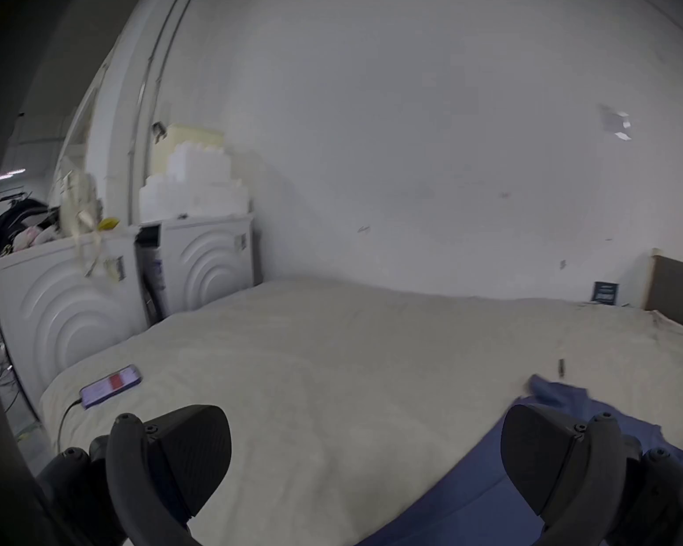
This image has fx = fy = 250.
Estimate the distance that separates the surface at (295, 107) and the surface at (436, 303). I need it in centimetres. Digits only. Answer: 124.4
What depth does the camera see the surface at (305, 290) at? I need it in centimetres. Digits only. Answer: 104.8
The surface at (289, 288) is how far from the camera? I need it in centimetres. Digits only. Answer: 108.6
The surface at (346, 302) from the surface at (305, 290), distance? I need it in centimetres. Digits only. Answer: 20.9
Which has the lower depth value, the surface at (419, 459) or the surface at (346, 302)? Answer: surface at (419, 459)
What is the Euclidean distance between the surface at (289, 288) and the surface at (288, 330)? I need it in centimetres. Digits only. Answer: 42.5
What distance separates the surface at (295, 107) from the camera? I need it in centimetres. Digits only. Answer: 118.4
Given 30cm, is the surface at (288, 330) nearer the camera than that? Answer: no
